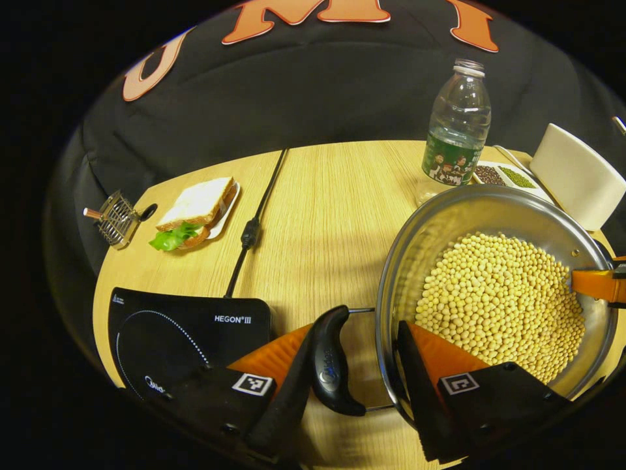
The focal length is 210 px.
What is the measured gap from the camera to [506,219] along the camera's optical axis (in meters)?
0.146

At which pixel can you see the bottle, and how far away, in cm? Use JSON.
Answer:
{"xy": [456, 134], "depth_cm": 13.0}

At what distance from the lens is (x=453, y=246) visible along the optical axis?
173 millimetres

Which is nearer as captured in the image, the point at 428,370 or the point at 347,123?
the point at 428,370

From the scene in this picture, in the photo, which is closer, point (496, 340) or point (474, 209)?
point (496, 340)

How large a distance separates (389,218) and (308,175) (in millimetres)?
162

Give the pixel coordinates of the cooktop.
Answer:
(179,333)

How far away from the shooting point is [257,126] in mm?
372

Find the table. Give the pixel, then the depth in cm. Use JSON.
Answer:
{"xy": [329, 209], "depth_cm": 26.4}

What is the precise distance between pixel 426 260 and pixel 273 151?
42.3 centimetres

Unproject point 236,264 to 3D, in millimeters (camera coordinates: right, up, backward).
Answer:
(-84, -35, -210)

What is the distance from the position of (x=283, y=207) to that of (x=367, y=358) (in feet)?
0.752

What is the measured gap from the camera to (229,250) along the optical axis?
9.61 inches

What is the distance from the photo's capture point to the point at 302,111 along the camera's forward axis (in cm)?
34.8

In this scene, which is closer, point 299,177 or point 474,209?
point 474,209

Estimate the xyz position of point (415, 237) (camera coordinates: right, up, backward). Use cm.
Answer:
(7.2, -0.2, -13.4)

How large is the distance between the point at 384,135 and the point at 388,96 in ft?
0.361

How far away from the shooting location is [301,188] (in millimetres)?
306

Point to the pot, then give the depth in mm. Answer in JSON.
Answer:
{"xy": [499, 288], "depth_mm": 130}

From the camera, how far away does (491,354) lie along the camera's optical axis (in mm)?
96

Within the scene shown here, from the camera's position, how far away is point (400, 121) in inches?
13.87
